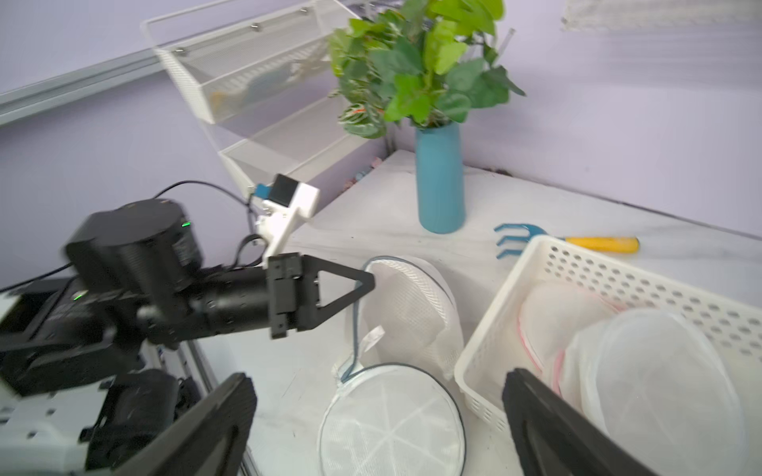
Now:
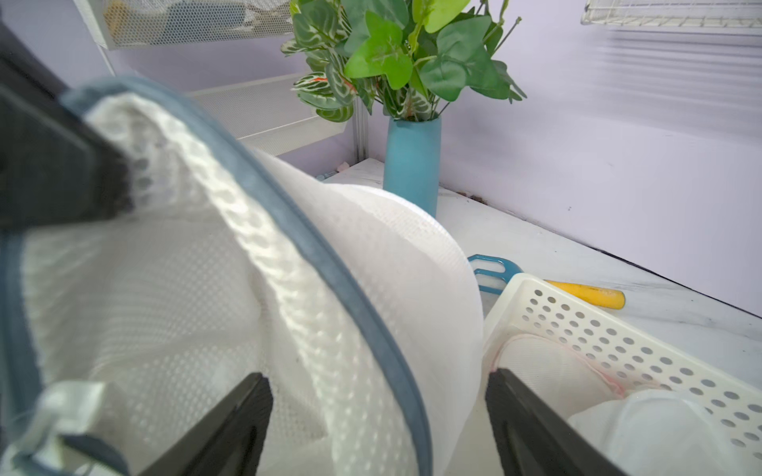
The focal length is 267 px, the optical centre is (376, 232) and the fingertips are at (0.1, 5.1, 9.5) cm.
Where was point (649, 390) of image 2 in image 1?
[638, 309]
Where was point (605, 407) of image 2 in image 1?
[600, 324]
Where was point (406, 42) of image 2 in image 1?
[423, 81]
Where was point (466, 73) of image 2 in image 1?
[470, 100]
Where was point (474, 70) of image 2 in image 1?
[475, 96]
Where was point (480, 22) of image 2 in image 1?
[475, 62]
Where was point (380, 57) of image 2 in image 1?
[406, 102]
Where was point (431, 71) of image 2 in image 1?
[444, 101]
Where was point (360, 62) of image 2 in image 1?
[393, 109]
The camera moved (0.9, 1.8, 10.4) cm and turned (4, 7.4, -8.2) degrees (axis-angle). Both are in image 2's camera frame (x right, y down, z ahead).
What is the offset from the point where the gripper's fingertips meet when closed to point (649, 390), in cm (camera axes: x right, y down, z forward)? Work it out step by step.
Match in image 1: (638, 309)
Lens distortion: small
Corrected for the turn = (638, 309) rotated by (-4, -7.4, 8.2) degrees = (570, 352)
Shift in x = 570 - 649 = -79 px
Pixels from centre = 570 - 376 = 194 px
Depth = (focal length * move right - pixels from centre * move ahead) / shift = (267 * 0.9 - 194 * 10.4) / (-79) = (240.3 - 2017.6) / (-79) = -1777.3 / (-79) = 22.5 cm
Right of the camera: about 23.1 cm
Down from the camera: about 12.5 cm
From the fingertips = (right, down, depth) - fingertips = (23.1, 12.5, 22.5) - (0.1, 5.1, 9.5) = (23.0, 7.4, 13.0) cm
Between the fingers? no
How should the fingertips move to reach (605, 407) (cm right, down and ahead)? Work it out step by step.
Match in image 1: (600, 324)
Lens distortion: small
Corrected for the turn = (600, 324) rotated by (-4, -7.4, 8.2) degrees = (537, 363)
Shift in x = 537 - 605 = -68 px
Pixels from centre = 537 - 376 = 161 px
Depth = (focal length * move right - pixels from centre * move ahead) / shift = (267 * 0.9 - 161 * 10.4) / (-68) = (240.3 - 1674.4) / (-68) = -1434.1 / (-68) = 21.1 cm
Right of the camera: about 18.1 cm
Down from the camera: about 13.0 cm
From the fingertips = (right, down, depth) - fingertips = (18.1, 13.0, 21.1) - (0.1, 5.1, 9.5) = (18.0, 7.9, 11.6) cm
Between the fingers? no
